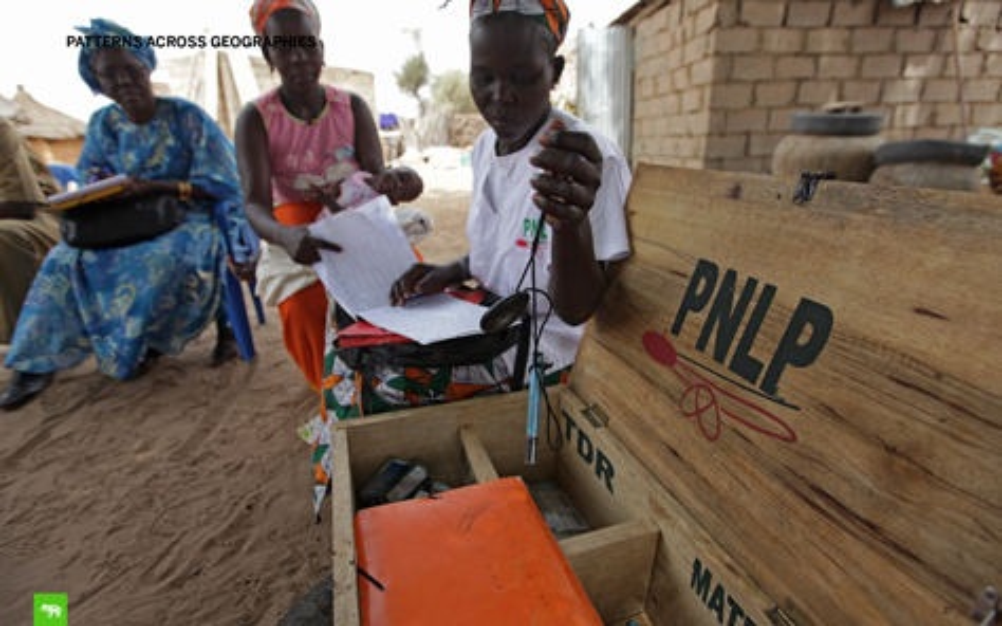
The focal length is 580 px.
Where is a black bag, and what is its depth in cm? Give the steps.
Pixel: (434, 354)
Edges: (343, 360), (527, 347)
Apparent size = sqrt((527 - 343)^2 + (360 - 347)^2) = 184 px
True size ≈ 28.6 cm
Depth = focal length * true size / apparent size = 580 * 28.6 / 184 = 90.2 cm
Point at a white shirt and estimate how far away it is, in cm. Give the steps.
Pixel: (521, 221)
Edges: (550, 369), (554, 108)
Apparent size = sqrt((554 - 550)^2 + (369 - 108)^2) = 261 px
True size ≈ 46.0 cm
Depth = focal length * true size / apparent size = 580 * 46.0 / 261 = 102.2 cm
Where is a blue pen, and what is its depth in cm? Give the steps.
Pixel: (533, 407)
Edges: (531, 464), (537, 354)
Apparent size = sqrt((537 - 531)^2 + (464 - 354)^2) = 110 px
True size ≈ 15.0 cm
Depth = focal length * true size / apparent size = 580 * 15.0 / 110 = 79.1 cm
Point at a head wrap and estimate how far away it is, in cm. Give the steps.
Pixel: (100, 43)
Edges: (79, 58), (146, 41)
Apparent size = sqrt((146 - 79)^2 + (58 - 41)^2) = 69 px
True size ≈ 19.9 cm
Depth = focal length * true size / apparent size = 580 * 19.9 / 69 = 167.3 cm
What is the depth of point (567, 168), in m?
0.654
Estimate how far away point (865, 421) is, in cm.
55.5
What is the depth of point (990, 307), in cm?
49.8
